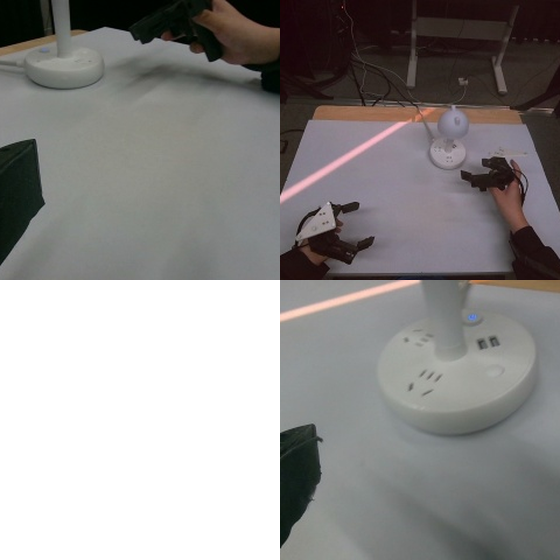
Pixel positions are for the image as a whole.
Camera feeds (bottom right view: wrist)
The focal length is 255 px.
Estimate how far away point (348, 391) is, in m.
0.23
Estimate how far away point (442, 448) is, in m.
0.17
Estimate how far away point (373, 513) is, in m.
0.15
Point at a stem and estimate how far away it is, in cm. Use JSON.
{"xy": [443, 315], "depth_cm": 15.5}
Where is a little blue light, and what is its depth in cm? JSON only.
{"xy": [472, 317], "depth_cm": 20.3}
